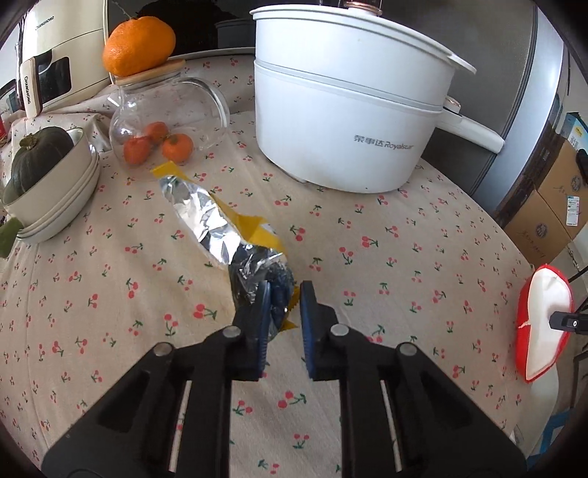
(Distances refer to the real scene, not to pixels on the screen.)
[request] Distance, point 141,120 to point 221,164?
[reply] Roughly 113 mm.
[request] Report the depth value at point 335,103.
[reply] Looks like 155 mm.
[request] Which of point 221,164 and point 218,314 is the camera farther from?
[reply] My answer is point 221,164.
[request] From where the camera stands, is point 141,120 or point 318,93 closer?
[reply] Looks like point 318,93.
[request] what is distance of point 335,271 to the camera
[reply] Depth: 178 mm.
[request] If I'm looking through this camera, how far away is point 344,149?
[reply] 185 mm, roughly.
